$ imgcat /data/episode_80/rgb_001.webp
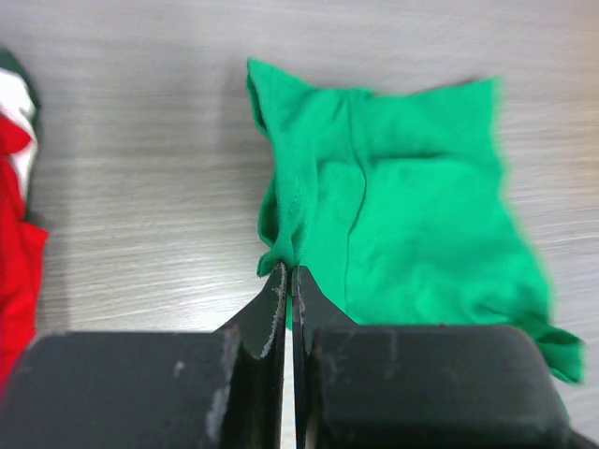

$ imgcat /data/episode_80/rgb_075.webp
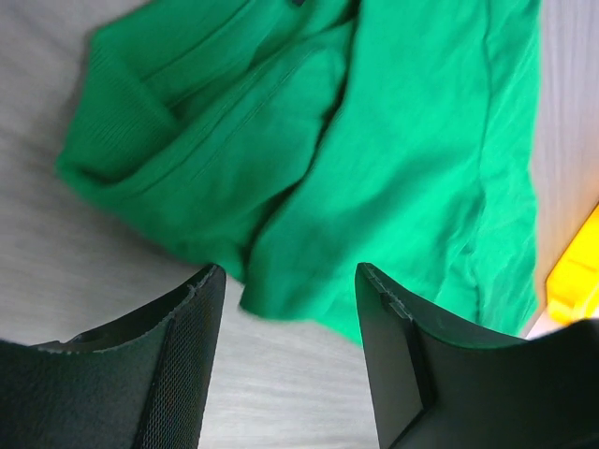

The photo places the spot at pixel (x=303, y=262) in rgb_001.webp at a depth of 12.2 inches.
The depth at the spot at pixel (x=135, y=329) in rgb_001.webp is 11.3 inches.
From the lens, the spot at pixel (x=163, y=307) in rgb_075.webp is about 3.8 inches away.
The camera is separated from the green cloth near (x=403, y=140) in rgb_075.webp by 7.2 inches.
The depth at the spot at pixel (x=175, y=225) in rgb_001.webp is 11.2 inches.
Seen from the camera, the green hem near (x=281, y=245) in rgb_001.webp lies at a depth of 5.9 inches.
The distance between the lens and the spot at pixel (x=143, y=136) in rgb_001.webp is 10.6 inches.
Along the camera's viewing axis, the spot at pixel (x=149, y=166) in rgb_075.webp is 3.8 inches out.
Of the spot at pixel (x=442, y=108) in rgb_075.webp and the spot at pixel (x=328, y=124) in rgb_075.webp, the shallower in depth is the spot at pixel (x=328, y=124) in rgb_075.webp.
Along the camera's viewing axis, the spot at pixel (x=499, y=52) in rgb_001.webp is 13.8 inches out.
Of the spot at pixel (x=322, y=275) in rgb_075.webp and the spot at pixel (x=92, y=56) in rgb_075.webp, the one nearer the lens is the spot at pixel (x=92, y=56) in rgb_075.webp.
